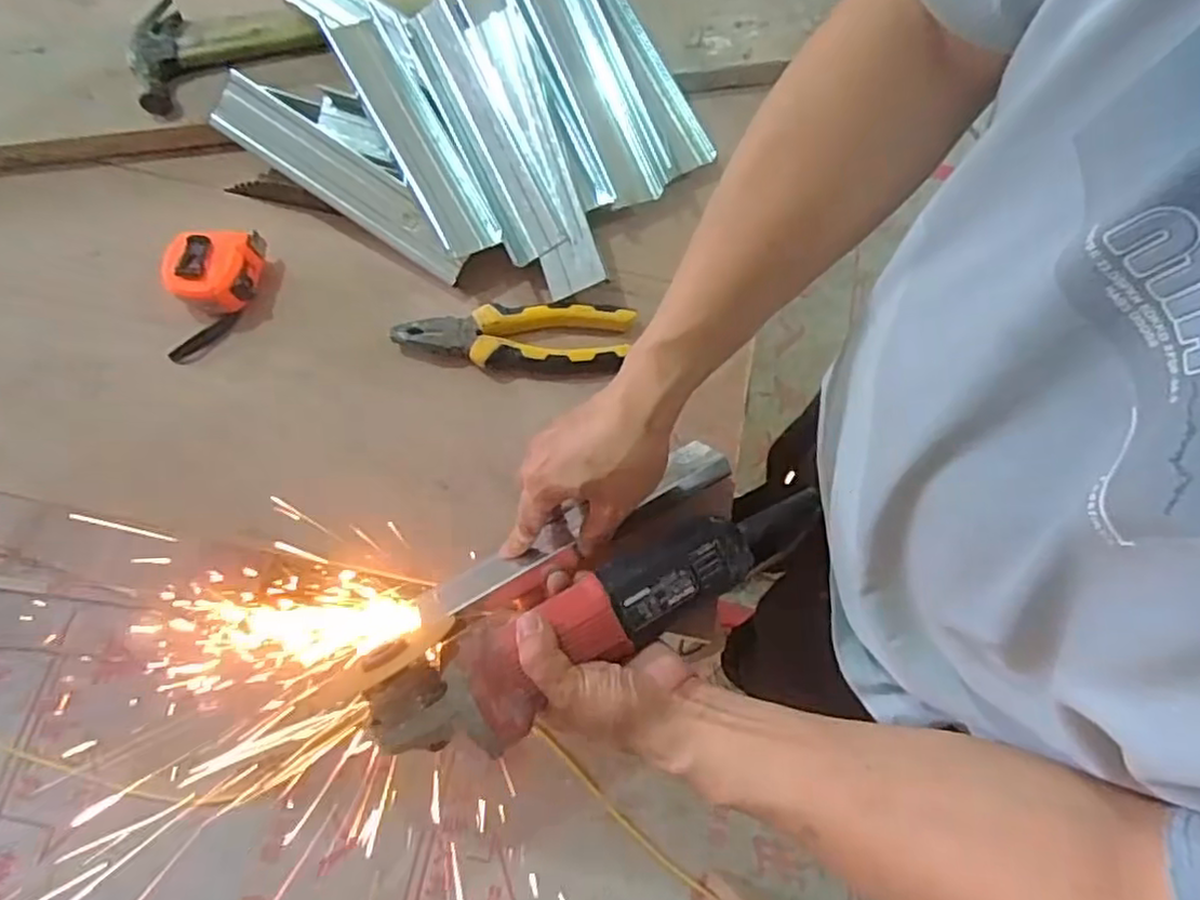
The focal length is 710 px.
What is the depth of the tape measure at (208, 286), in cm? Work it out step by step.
Edge pixels: (189, 231), (188, 360)
True size across the line of sight ≈ 10.3 cm
Size in pixels = √((189 − 188)² + (360 − 231)²) = 129 px
Depth = focal length × true size ÷ size in pixels = 710 × 10.3 ÷ 129 = 56.7 cm
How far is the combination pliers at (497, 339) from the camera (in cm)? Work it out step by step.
Edge pixels: (391, 329), (631, 329)
True size across the line of sight ≈ 19.5 cm
Size in pixels = 631 − 391 = 240 px
Depth = focal length × true size ÷ size in pixels = 710 × 19.5 ÷ 240 = 57.7 cm
